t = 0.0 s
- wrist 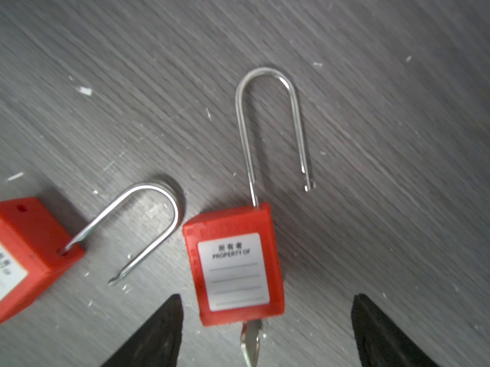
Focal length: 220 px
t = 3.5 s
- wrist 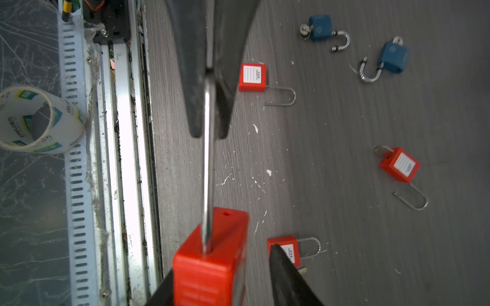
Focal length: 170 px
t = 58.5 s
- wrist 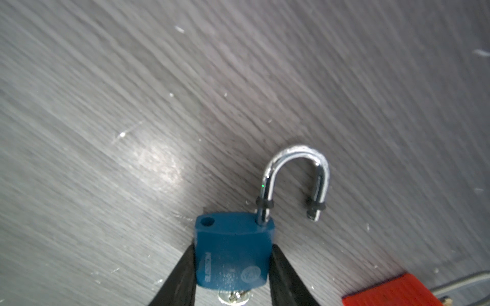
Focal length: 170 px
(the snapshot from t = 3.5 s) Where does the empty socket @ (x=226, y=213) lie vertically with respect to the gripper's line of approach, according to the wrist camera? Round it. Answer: I'd say 3 cm up.
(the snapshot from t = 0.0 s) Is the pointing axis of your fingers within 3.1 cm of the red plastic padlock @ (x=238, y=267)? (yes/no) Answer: yes
